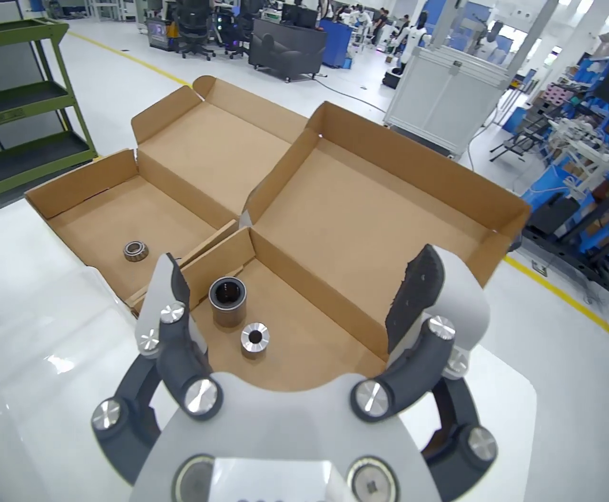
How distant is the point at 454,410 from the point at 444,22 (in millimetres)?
2727

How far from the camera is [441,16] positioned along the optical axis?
1.700 meters

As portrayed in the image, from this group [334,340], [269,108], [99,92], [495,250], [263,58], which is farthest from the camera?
[263,58]

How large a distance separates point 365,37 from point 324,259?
18.070ft

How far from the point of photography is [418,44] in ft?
9.487

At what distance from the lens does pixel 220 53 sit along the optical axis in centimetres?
328.2

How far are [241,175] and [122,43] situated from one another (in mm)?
4265

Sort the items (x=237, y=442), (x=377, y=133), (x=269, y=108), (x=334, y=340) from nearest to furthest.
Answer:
(x=237, y=442) < (x=377, y=133) < (x=334, y=340) < (x=269, y=108)

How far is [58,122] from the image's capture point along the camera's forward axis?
4.100 feet

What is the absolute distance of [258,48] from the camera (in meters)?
2.824

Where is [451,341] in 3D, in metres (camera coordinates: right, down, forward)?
(0.049, 0.033, 0.071)

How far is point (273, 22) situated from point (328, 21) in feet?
3.576

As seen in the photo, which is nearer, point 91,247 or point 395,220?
point 395,220

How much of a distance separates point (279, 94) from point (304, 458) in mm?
3026

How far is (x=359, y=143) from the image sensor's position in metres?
0.361

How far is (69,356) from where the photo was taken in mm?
285

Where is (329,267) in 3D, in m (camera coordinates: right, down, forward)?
(0.047, 0.042, 0.349)

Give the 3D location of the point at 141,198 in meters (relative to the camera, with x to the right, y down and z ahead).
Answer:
(-0.334, -0.089, 0.472)

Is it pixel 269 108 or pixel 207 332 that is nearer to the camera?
pixel 207 332

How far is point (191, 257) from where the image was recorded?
1.112 ft

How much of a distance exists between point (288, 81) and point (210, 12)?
4.387 feet

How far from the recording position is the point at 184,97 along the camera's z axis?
50.8 cm

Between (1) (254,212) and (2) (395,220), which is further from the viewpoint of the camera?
(1) (254,212)
